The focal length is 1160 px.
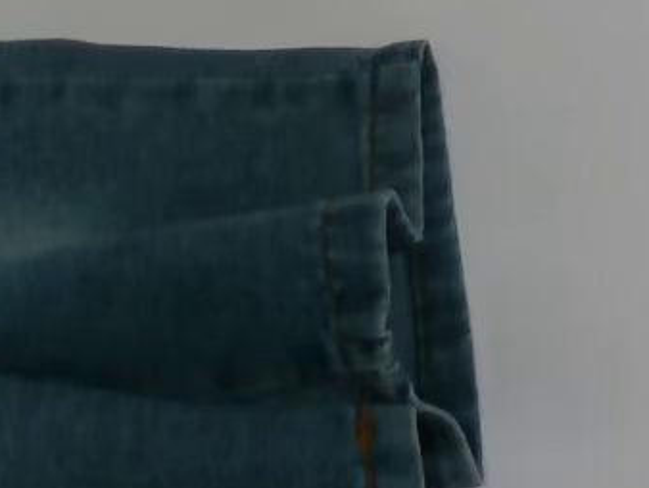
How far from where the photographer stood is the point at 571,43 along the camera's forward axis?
386 mm

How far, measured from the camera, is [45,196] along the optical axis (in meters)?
0.38

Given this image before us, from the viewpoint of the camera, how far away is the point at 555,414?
325 millimetres

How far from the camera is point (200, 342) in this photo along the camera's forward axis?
324 millimetres

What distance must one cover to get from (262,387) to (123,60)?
145 mm

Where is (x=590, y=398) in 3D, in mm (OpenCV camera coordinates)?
(73, 43, 325)

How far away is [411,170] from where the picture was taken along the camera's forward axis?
363mm

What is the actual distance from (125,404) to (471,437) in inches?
3.72

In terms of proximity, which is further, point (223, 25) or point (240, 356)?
point (223, 25)

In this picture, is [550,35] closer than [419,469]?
No

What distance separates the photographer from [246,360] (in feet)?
1.05

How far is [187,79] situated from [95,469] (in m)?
0.14

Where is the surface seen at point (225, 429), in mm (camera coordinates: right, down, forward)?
(-26, 49, 312)

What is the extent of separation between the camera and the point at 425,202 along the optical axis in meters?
0.36

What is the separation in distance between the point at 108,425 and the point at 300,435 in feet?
0.18

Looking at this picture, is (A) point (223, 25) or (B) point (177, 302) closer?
(B) point (177, 302)

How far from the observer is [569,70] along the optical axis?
1.251 feet

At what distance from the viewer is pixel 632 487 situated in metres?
0.31

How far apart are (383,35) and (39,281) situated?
5.75 inches

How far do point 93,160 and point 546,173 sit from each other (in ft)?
0.49

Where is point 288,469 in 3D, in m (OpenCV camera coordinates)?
(-0.009, 0.058, 0.305)
